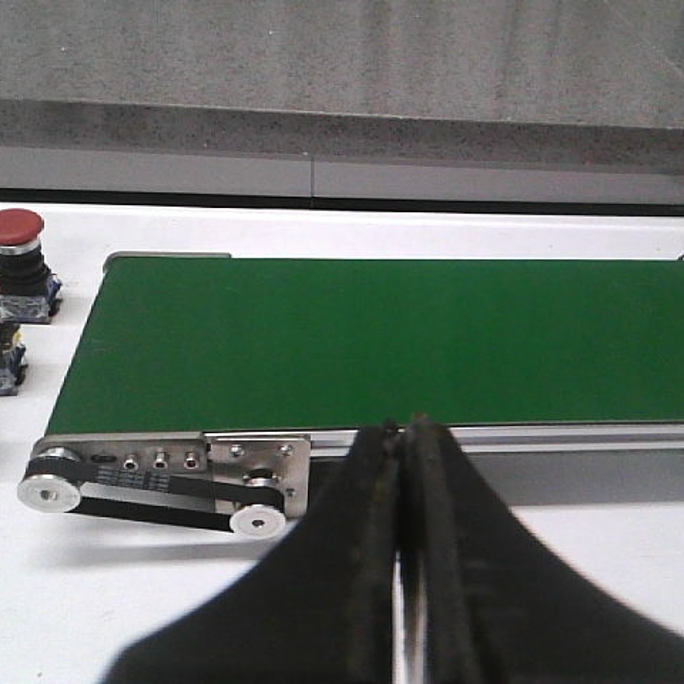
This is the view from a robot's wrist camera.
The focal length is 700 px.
Reading the camera's view from left to right, is the gripper reached before the red button at [9, 227]?

No

Is the red button at [9, 227] less or more of a hazard to an arm working on the right side of the view than to one on the left?

Less

